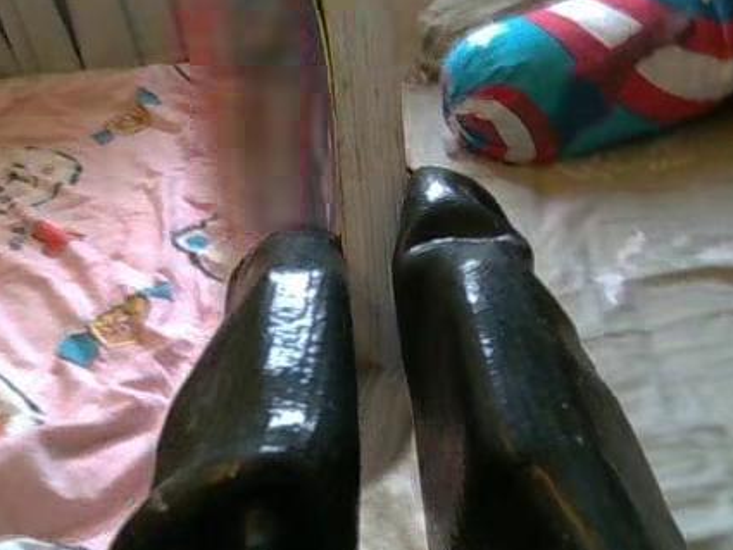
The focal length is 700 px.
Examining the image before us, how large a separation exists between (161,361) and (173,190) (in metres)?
0.354

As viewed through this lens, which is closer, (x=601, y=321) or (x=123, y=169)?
(x=601, y=321)

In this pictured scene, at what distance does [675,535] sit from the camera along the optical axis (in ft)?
0.241

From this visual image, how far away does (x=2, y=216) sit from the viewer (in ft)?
2.905

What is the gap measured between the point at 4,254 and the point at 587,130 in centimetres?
75.9

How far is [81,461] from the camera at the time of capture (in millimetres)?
532

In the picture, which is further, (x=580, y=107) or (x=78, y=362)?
(x=580, y=107)

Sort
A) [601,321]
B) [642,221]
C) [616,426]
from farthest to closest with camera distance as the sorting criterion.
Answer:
[642,221]
[601,321]
[616,426]

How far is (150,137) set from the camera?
41.95 inches

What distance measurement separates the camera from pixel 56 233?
854 millimetres

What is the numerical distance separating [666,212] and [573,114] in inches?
6.90

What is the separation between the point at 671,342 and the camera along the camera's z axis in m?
0.694

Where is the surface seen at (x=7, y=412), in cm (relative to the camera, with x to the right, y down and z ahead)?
(-32.0, 12.2, 59.9)

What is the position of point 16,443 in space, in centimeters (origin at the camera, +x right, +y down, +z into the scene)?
(-27.2, 13.1, 52.1)

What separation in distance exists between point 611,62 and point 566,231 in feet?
0.797

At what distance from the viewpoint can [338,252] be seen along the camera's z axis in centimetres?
7.7

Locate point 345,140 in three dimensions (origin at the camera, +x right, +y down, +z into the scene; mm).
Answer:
(-3, -15, 80)

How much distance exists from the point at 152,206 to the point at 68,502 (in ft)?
1.593

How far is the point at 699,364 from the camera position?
2.188 feet

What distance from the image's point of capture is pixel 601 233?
84.9 centimetres

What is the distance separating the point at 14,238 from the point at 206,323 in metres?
0.319

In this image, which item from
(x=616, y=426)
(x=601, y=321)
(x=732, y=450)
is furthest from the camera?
(x=601, y=321)

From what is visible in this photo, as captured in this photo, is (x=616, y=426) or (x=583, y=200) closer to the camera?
(x=616, y=426)
